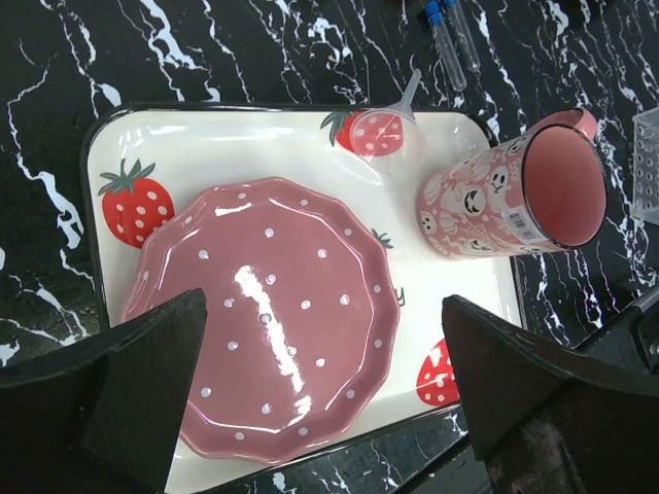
**Question:** If the camera pans steadily, which direction, left or right, makes the strawberry-print tray seen at (151, 156) drop out of view soonest?
(A) left
(B) right
**Answer:** (B) right

**Question:** Suppose the pink cup were carried across to the other side of the gripper. Would the gripper then be to the left of it, as the camera sees it?
(A) no
(B) yes
**Answer:** (A) no

